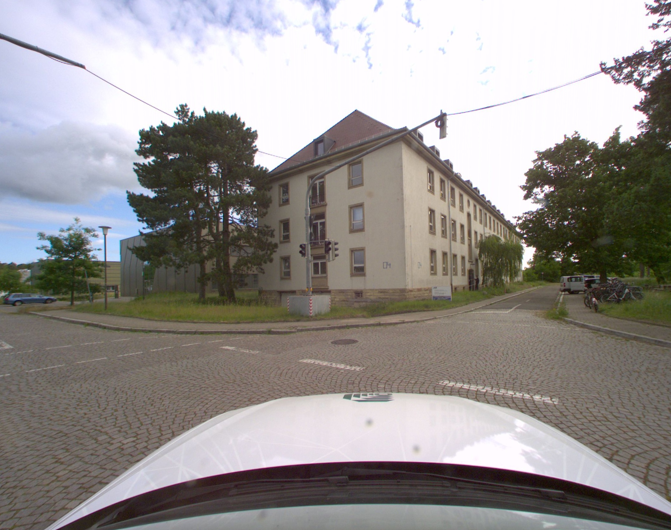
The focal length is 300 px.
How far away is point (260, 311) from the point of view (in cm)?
1410

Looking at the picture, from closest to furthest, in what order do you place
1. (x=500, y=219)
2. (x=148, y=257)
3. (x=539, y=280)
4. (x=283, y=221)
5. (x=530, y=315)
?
(x=530, y=315) → (x=148, y=257) → (x=283, y=221) → (x=500, y=219) → (x=539, y=280)

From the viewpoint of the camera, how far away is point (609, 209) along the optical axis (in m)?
8.64

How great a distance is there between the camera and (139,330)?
40.9 ft

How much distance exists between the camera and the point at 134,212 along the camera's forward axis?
24.5 m

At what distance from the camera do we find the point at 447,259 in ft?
91.4

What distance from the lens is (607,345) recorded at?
6.28m

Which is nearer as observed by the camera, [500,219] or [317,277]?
[317,277]

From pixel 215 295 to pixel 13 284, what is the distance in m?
36.8

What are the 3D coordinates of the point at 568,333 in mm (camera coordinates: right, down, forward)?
(6547, 1898, 7768)

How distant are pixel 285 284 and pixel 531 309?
2079cm

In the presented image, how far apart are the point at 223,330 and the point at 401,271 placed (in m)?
13.3

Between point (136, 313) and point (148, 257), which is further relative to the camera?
point (148, 257)

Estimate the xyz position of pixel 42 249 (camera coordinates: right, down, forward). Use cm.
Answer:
(-2487, -118, 2849)

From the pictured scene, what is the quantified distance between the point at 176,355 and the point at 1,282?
61.4 meters

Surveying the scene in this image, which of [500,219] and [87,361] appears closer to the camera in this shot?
[87,361]

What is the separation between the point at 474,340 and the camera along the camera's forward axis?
7.33 meters

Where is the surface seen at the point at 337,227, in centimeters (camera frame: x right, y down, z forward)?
(29, -307, 2521)

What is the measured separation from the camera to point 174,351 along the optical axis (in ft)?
25.3

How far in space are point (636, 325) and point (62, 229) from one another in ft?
129

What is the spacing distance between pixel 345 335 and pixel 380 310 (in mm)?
10488

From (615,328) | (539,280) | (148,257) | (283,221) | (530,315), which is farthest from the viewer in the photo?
(539,280)

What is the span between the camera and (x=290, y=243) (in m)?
28.8
